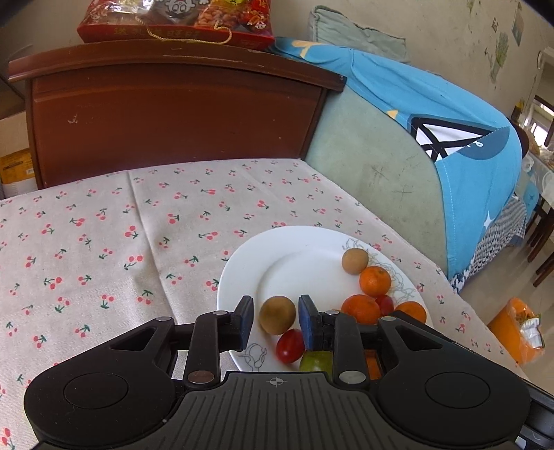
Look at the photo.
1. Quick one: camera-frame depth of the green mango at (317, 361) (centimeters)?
It's about 14.4 centimeters away.
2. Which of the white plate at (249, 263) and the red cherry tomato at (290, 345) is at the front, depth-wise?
It looks like the red cherry tomato is nearer.
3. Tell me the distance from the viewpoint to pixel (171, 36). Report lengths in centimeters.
About 34.2 centimeters.
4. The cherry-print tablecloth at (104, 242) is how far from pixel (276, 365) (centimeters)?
Somewhere around 18.0 centimeters.
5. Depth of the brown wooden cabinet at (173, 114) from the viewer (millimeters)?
The camera is 285 millimeters from the brown wooden cabinet at (173, 114).
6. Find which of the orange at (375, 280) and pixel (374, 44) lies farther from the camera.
Pixel (374, 44) is deeper.
